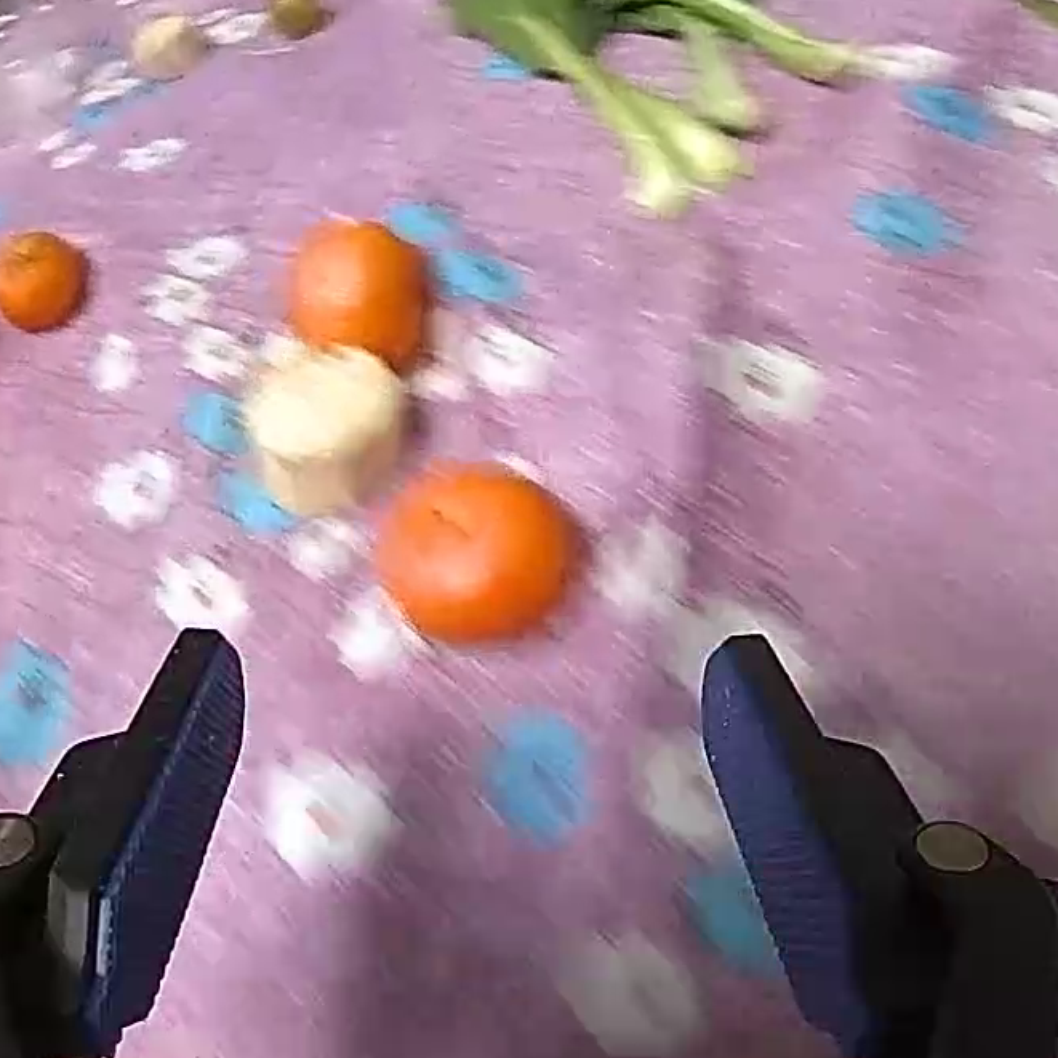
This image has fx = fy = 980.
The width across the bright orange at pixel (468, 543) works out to 3.6 cm.
